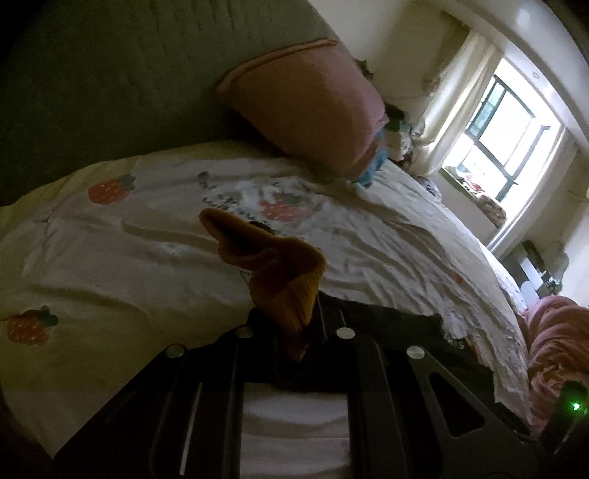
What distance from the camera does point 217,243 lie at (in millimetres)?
282

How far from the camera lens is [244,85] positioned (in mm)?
461

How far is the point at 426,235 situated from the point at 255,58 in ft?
2.386

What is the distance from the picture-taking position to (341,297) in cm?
32.9

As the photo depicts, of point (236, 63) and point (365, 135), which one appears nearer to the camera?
point (236, 63)

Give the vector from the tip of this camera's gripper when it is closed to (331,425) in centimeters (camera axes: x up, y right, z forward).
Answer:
(-16.3, 3.8, 4.2)

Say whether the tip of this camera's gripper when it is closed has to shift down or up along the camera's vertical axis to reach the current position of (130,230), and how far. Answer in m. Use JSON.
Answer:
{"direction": "up", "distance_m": 0.040}

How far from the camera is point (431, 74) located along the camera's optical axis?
1.763 metres

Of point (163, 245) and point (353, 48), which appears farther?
point (353, 48)

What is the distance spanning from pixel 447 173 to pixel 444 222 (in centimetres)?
169.0

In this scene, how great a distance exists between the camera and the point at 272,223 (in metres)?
0.384

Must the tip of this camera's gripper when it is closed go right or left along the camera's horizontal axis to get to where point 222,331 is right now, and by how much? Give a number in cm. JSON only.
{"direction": "left", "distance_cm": 7.4}

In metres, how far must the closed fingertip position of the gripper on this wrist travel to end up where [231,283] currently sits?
0.152

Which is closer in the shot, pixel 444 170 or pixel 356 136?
pixel 356 136

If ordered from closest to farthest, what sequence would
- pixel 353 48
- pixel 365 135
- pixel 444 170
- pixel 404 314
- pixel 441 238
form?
1. pixel 404 314
2. pixel 365 135
3. pixel 441 238
4. pixel 353 48
5. pixel 444 170

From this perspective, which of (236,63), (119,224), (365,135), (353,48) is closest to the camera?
(119,224)

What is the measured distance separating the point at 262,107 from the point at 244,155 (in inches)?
5.17

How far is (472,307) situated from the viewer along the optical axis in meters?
0.504

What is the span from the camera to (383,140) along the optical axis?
78.1 cm

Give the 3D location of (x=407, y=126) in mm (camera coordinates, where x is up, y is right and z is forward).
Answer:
(951, 994, 1659)

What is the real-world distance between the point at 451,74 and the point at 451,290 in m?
2.640

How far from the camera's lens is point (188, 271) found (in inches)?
9.51

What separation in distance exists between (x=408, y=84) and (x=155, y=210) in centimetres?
283.0

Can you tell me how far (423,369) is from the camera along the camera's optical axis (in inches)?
2.13

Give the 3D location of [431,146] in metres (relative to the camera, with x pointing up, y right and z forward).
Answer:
(0.981, 1.530, 2.053)

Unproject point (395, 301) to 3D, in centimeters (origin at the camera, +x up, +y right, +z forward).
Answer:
(-12.4, 19.1, 38.6)

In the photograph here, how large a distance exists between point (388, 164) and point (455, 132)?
1.403 meters
